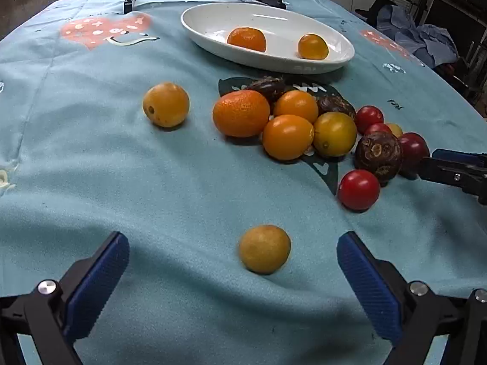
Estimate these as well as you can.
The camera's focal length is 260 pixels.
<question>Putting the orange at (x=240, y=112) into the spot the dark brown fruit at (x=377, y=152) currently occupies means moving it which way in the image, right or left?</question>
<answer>Right.</answer>
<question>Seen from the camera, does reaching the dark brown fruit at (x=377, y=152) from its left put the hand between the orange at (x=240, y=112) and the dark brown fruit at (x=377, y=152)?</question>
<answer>Yes.</answer>
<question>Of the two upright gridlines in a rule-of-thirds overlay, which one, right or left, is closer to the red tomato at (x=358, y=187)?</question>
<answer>Right.</answer>
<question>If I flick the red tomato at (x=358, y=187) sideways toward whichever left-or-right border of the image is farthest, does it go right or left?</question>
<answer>Left.</answer>
